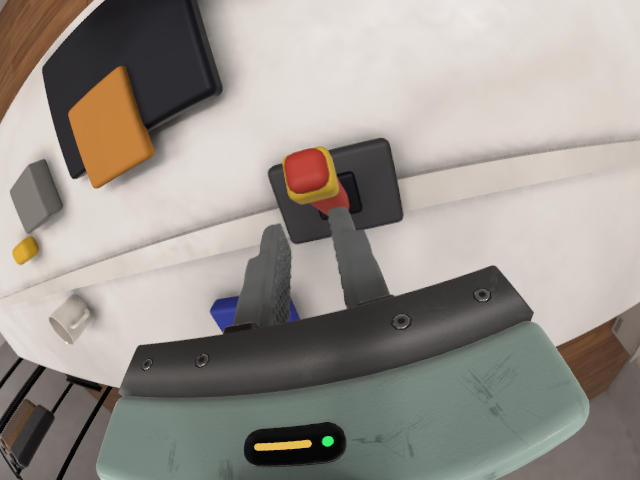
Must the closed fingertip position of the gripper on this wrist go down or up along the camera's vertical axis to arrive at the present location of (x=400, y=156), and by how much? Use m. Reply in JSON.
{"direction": "up", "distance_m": 0.091}

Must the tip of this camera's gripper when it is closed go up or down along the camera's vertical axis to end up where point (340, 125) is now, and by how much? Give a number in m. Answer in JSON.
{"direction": "up", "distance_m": 0.122}

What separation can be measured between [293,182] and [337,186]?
30 millimetres

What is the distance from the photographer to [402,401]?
41 mm

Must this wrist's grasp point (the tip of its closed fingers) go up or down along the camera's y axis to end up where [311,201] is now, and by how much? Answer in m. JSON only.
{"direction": "up", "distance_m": 0.020}

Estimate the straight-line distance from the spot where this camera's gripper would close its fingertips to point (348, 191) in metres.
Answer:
0.151

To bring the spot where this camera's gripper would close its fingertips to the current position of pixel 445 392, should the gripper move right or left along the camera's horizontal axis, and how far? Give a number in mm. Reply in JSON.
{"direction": "right", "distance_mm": 28}

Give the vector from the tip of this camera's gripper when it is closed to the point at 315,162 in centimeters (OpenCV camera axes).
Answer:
(0.4, -3.9, -0.2)

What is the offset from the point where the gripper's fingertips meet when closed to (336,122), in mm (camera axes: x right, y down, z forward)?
(25, -126, 134)

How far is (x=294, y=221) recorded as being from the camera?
12.54 inches

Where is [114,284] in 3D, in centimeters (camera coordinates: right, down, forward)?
(-41.0, 8.9, 43.7)

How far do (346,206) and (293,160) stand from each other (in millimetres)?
105

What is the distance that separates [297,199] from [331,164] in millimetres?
29

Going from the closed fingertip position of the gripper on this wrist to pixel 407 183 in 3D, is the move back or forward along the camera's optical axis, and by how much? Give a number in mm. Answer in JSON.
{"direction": "forward", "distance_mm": 144}

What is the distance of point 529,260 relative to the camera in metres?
0.343

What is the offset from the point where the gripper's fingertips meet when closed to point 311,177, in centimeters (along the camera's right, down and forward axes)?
(0.1, -3.0, -0.2)

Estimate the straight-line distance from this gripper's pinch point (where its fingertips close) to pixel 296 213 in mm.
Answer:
164

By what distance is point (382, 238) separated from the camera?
34.7cm

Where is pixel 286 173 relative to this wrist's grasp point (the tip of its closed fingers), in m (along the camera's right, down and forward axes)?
(-0.013, -0.034, 0.003)

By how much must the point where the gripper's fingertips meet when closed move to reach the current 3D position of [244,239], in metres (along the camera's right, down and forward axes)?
(-0.091, 0.004, 0.194)
